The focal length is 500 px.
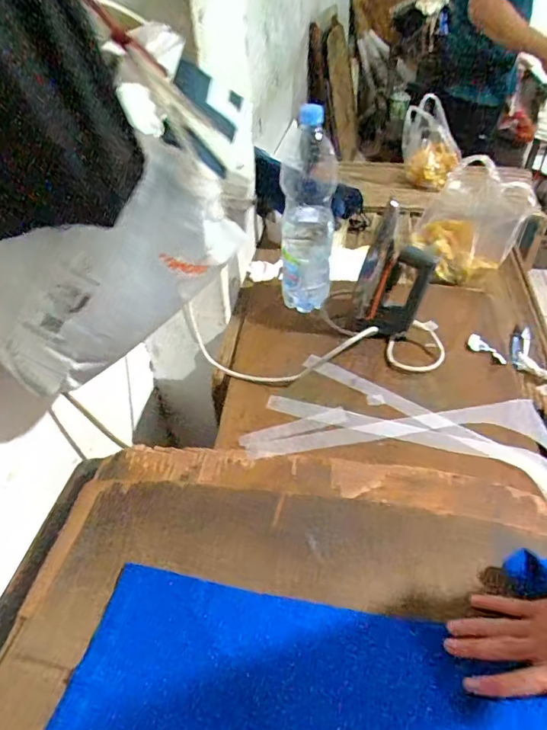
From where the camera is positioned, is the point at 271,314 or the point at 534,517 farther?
the point at 271,314

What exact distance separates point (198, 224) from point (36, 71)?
15.1cm

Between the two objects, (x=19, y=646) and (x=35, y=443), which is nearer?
(x=19, y=646)

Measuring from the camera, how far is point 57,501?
28.28 inches

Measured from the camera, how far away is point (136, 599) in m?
0.57

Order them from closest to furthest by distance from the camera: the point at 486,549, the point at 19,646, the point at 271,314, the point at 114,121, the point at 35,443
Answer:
the point at 114,121 < the point at 19,646 < the point at 486,549 < the point at 35,443 < the point at 271,314

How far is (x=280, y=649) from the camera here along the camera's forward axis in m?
0.54

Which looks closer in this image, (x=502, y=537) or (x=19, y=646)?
(x=19, y=646)

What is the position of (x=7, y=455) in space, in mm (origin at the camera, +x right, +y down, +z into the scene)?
(-331, 113, 621)

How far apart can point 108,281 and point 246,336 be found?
1.508 ft

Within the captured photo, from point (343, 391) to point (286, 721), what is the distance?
1.413ft

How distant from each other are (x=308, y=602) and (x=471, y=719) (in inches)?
7.26

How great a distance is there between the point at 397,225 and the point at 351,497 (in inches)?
31.59

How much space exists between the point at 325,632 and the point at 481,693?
15.7 cm

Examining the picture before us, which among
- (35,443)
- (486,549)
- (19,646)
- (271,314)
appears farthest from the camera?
(271,314)

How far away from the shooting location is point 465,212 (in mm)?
1001

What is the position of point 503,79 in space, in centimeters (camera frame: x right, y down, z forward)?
(90.4, -112.2, 196.1)

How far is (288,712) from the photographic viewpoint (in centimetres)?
50.8

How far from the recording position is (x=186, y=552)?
60.0 cm

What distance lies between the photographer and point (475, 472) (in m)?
0.67

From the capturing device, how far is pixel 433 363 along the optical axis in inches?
31.94

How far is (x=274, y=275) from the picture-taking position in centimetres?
100.4

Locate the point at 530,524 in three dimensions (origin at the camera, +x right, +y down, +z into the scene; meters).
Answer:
(0.316, 0.196, 0.613)
